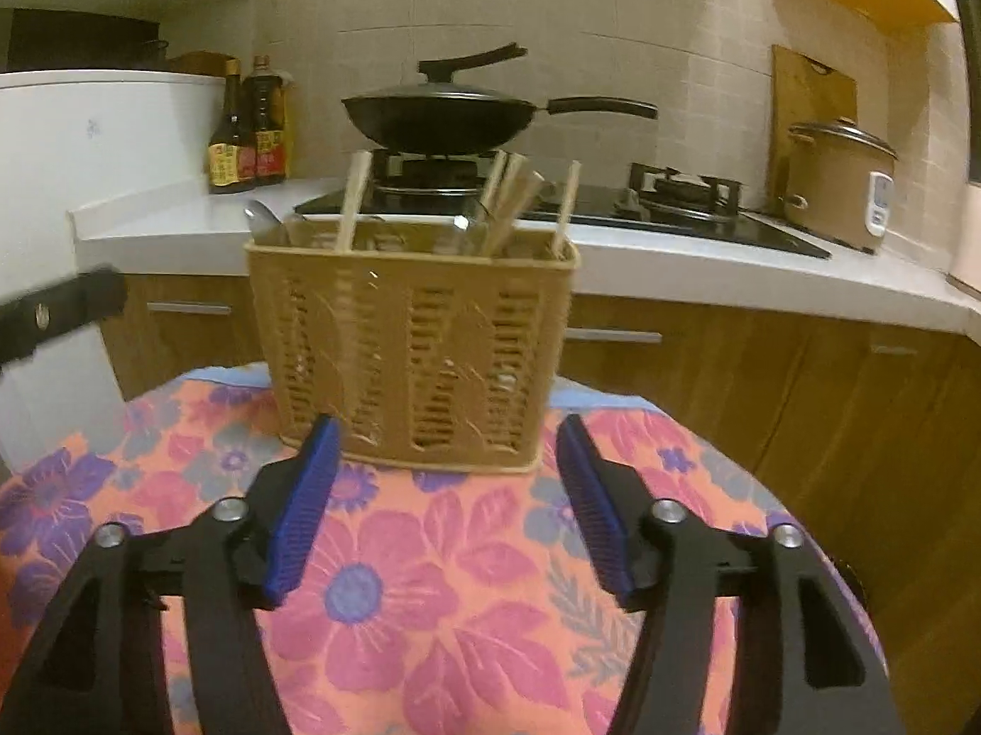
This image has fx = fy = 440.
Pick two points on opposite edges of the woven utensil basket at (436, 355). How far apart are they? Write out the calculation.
Actual size ≈ 15.8 cm
Opposite edges: (398, 464), (414, 224)
Size in pixels = √((414 - 398)² + (464 - 224)²) = 241 px
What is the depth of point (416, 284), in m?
0.219
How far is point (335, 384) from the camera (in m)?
0.256
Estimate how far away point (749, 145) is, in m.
0.819
